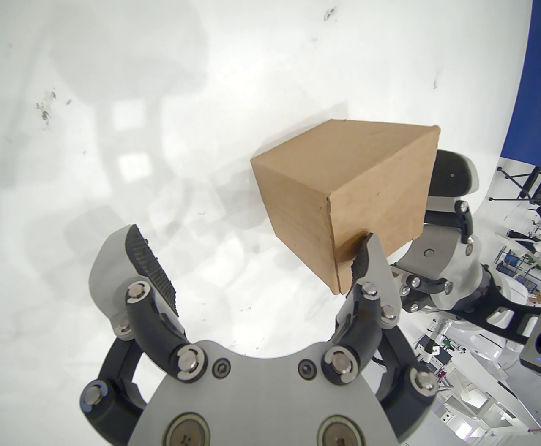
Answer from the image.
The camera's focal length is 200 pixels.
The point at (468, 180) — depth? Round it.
Depth: 5 in.
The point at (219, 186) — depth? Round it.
Depth: 6 in.
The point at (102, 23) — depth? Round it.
Depth: 3 in.
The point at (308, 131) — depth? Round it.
Depth: 6 in.
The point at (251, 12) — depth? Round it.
Depth: 4 in.
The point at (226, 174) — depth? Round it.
Depth: 6 in.
